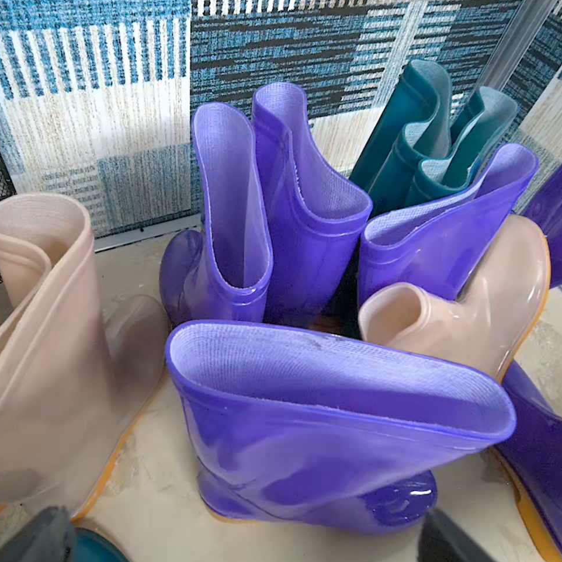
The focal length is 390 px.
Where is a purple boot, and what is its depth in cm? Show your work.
Location: (319, 429)
Opposite edges: (182, 408), (486, 447)
Apparent size = √((486 - 182)² + (447 - 408)²) = 306 px
Actual size ≈ 14.7 cm
Distance = focal length · actual size / apparent size = 390 · 14.7 / 306 = 18.7 cm
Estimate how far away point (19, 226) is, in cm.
22.3
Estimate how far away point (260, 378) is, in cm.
20.0
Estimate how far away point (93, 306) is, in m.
0.25
